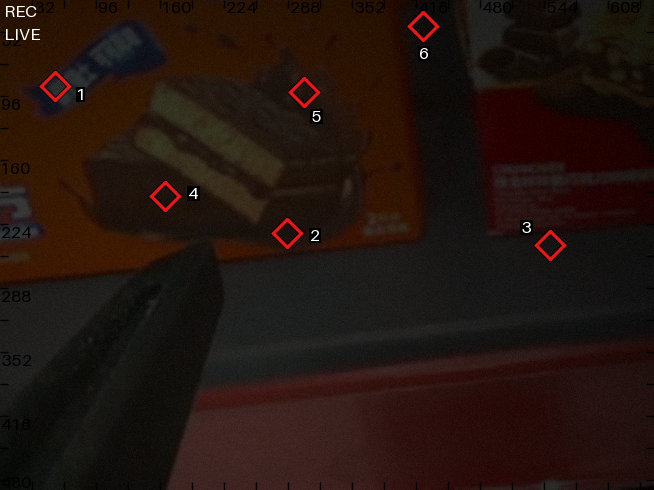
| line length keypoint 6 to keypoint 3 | 179 mm |
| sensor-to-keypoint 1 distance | 273 mm |
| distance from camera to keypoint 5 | 265 mm |
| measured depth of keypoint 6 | 429 mm |
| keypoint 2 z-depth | 293 mm |
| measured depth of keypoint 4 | 290 mm |
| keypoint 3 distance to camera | 280 mm |
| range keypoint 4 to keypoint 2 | 37 mm |
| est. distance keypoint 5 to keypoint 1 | 67 mm |
